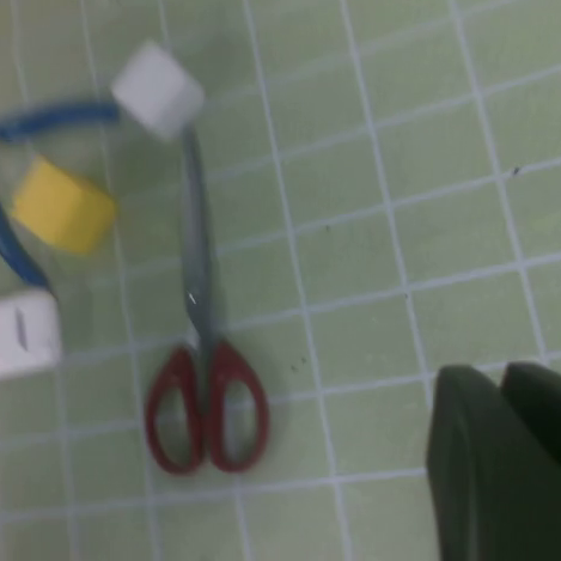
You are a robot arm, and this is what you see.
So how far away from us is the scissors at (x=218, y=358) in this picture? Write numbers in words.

Three hundred twelve millimetres

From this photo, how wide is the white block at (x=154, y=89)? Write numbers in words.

Thirty-one millimetres

